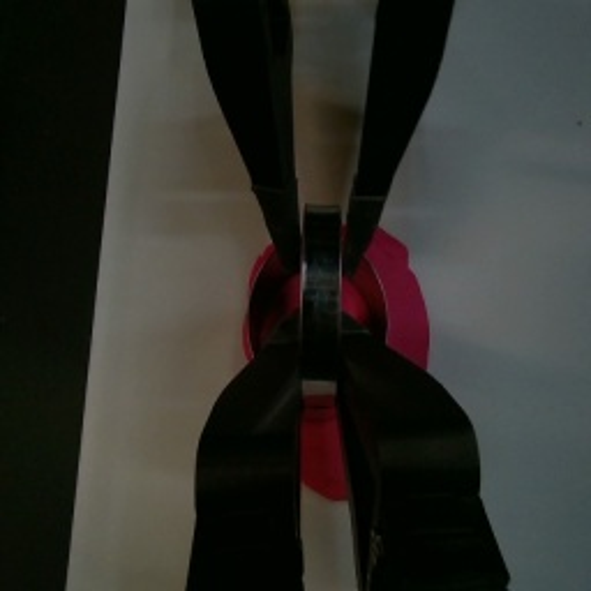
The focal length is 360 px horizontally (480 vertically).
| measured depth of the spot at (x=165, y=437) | 0.166 m. |
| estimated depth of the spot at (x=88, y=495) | 0.167 m. |
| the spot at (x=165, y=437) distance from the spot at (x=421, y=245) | 0.134 m. |
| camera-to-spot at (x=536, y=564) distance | 0.147 m. |
